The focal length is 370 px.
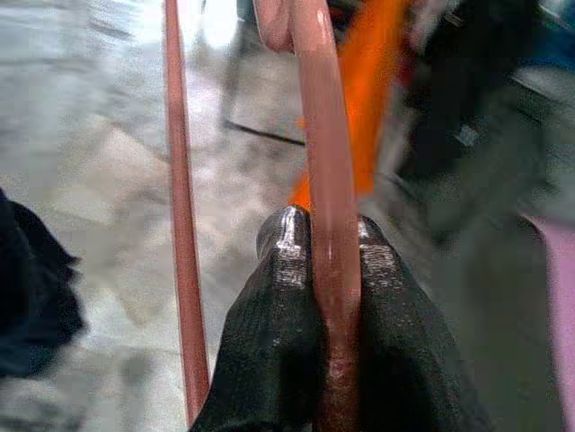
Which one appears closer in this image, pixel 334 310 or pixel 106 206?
pixel 334 310

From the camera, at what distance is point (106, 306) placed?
2.419ft

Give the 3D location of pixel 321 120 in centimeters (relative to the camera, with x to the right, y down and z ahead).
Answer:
(0.7, -1.7, 6.9)

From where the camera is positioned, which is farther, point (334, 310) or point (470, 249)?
point (470, 249)

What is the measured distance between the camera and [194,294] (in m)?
0.135

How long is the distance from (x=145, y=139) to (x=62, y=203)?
29.1 centimetres

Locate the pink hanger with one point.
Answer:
(320, 116)

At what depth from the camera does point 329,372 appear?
0.202 feet

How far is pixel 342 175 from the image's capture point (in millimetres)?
67

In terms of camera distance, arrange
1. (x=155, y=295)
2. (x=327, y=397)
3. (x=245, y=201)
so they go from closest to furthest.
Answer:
(x=327, y=397) → (x=155, y=295) → (x=245, y=201)

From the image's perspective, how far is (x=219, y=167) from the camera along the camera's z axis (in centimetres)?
102.9

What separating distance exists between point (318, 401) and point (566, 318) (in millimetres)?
561

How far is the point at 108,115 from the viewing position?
1055 millimetres

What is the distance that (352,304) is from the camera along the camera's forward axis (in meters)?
0.063

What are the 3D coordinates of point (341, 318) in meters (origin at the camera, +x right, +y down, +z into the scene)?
(0.010, 0.018, 0.063)

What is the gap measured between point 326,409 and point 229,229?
85.9 cm

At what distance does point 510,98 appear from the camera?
2.681 feet
